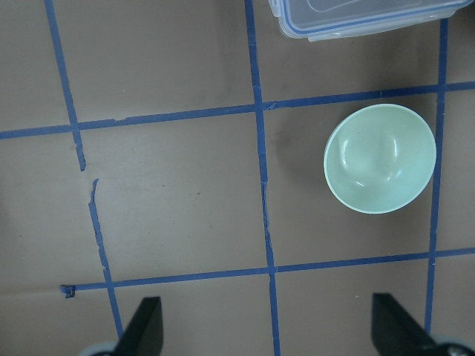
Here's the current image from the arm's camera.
Is the mint-green bowl @ (380, 151) left or right of the gripper, and by how much? (Unit: cm)

right 17.6 centimetres

Does the hand have to go higher or lower in its camera image to point at the mint-green bowl @ (380, 151)?

up

